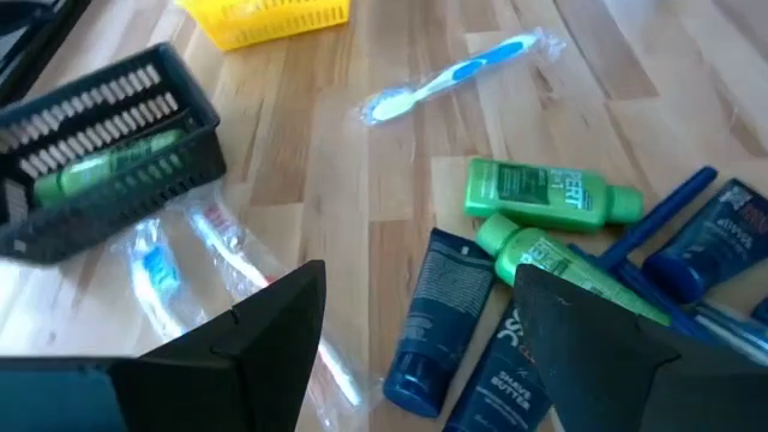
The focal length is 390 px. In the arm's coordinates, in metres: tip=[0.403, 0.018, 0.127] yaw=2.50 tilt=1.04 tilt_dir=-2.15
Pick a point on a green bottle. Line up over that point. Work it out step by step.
Green bottle: at (558, 198)
Spot straight below the gripper: (429, 379)
Gap right in the image ≈ 0.080 m
Gap up in the image ≈ 0.095 m
Image right, in the arm's axes = (cos(yaw), sin(yaw)) = (cos(2.50), sin(2.50)) = (-0.801, 0.598)
Image up, in the arm's axes = (-sin(yaw), cos(yaw)) = (-0.598, -0.801)
Move = gap right × image right + gap up × image up = 0.080 × (-0.801, 0.598) + 0.095 × (-0.598, -0.801) = (-0.121, -0.028) m
Target = tip + move = (0.403, 0.018) + (-0.121, -0.028) = (0.282, -0.010) m
Distance to move = √((-0.121)² + (-0.028)²) = 0.124 m
Lined up before the move (within 0.02 m)? 0.124 ≥ 0.02, so no
